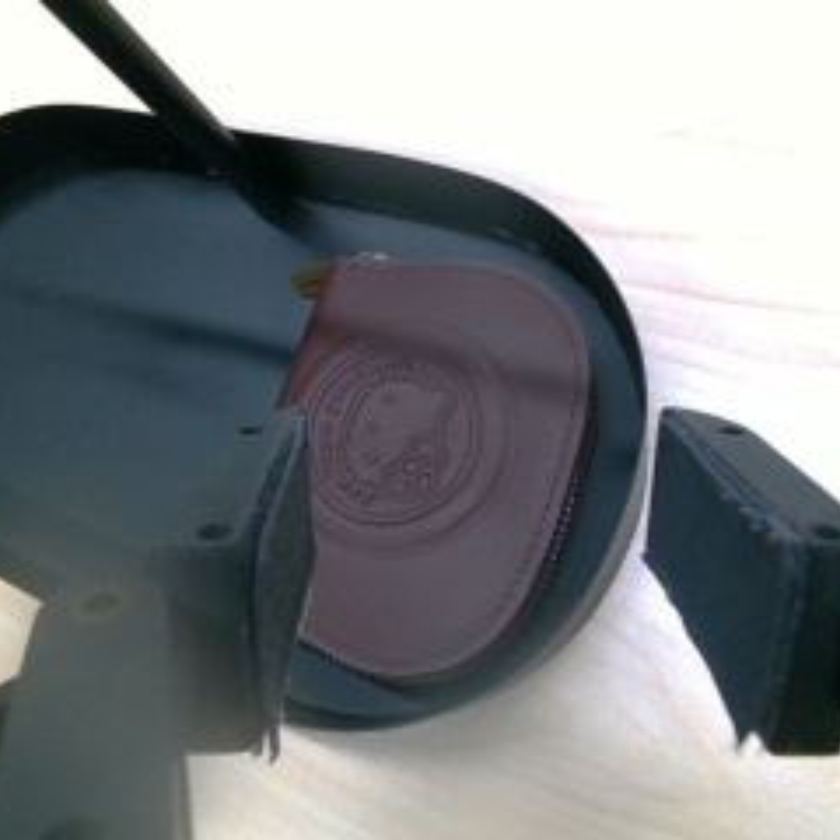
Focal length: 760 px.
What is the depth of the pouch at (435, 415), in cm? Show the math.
Real size ≈ 10.6 cm
Endpoints: (435, 260), (435, 680)
Size in pixels = 680 − 260 = 420 px
Depth = focal length × real size ÷ size in pixels = 760 × 10.6 ÷ 420 = 19.2 cm
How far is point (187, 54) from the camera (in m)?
0.306
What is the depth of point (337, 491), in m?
0.193
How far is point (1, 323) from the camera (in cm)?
28.9
